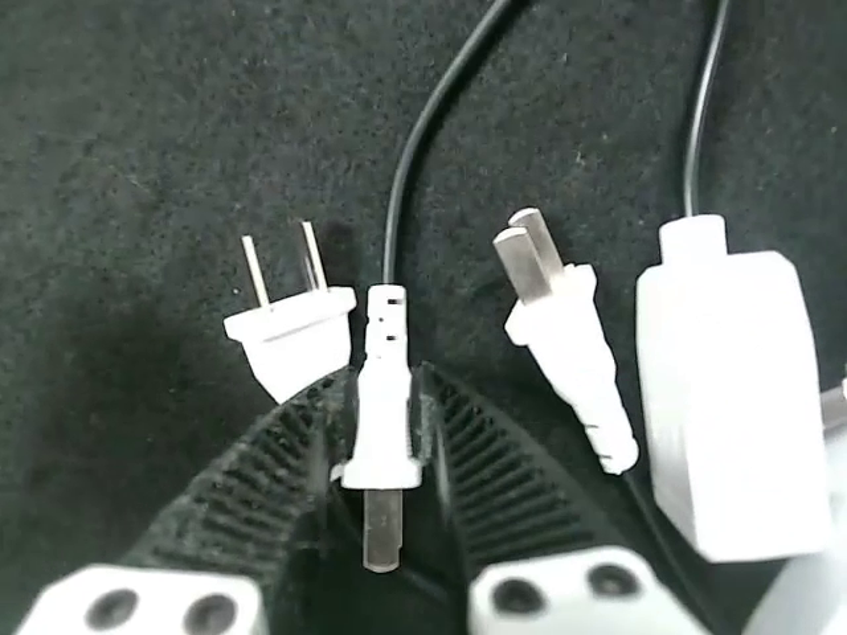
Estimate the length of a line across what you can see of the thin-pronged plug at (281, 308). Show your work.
Physical size ≈ 2.1 cm
Edges: (235, 339), (325, 281)
Size in pixels = √((325 - 235)² + (339 - 281)²) = 107 px
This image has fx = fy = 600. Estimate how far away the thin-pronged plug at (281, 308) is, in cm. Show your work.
Distance = focal length · physical size / size in pixels = 600 · 2.1 / 107 = 11.8 cm
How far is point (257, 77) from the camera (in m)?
0.128
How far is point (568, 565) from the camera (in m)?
0.079
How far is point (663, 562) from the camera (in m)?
0.127
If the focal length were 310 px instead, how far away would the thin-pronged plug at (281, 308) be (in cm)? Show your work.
Distance = focal length · physical size / size in pixels = 310 · 2.1 / 107 = 6.1 cm
